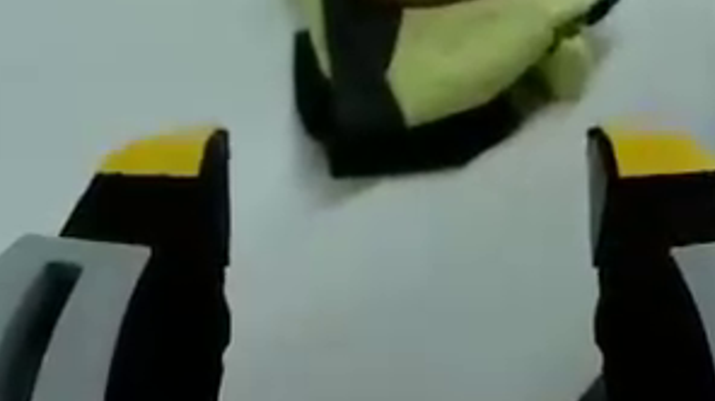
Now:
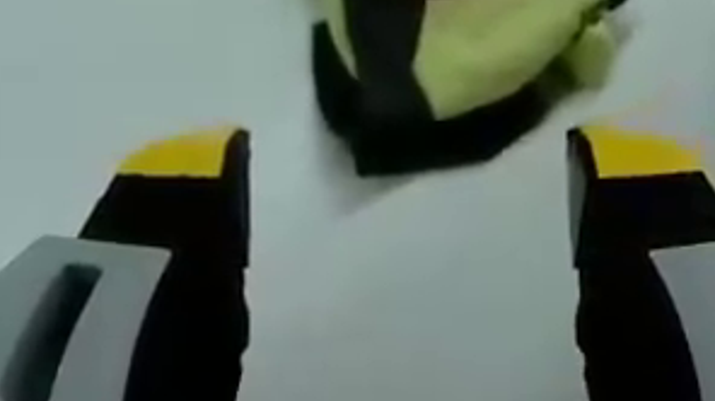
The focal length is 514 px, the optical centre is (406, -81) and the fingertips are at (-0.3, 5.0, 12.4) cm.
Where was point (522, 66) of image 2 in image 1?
[497, 77]
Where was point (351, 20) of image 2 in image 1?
[330, 30]
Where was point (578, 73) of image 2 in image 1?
[553, 85]
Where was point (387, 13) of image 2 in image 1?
[365, 23]
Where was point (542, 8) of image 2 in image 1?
[516, 22]
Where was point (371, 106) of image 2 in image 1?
[344, 112]
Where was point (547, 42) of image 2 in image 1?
[521, 54]
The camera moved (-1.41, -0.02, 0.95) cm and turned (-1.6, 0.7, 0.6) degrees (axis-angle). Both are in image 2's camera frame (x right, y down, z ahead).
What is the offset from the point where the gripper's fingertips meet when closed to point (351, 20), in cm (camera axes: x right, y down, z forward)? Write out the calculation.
In image 1: (330, 30)
Lens distortion: small
Corrected for the turn = (330, 30) rotated by (1.6, -0.7, -0.6) degrees = (325, 16)
Shift in x = 325 - 351 = -26 px
Pixels from centre = 325 - 406 = -81 px
Depth = (focal length * move right - pixels from centre * move ahead) / shift = (514 * (-1.41) - (-81) * 0.95) / (-26) = (-724.74 - (-76.95)) / (-26) = -647.79 / (-26) = 24.9 cm
Right of the camera = (x - centre x) * depth / focal length = (351 - 406) * 24.9 / 514 = -2.7 cm
Down from the camera = (y - centre y) * depth / focal length = (20 - (-81)) * 24.9 / 514 = 4.9 cm
Offset = (right, down, depth) - fingertips = (-2.7, 4.9, 24.9) - (-0.3, 5.0, 12.4) = (-2.4, -0.1, 12.5) cm
Would the fingertips close on that exact spot? no
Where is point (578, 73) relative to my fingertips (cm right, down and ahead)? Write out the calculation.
In image 1: (553, 85)
Lens distortion: too large to triangulate
Estimated depth ~ 28.1 cm
Right of the camera ~ 10.1 cm
Down from the camera ~ 9.1 cm
Offset = (right, down, depth) - fingertips = (10.1, 9.1, 28.1) - (-0.3, 5.0, 12.4) = (10.4, 4.1, 15.7) cm
Would the fingertips close on that exact spot? no
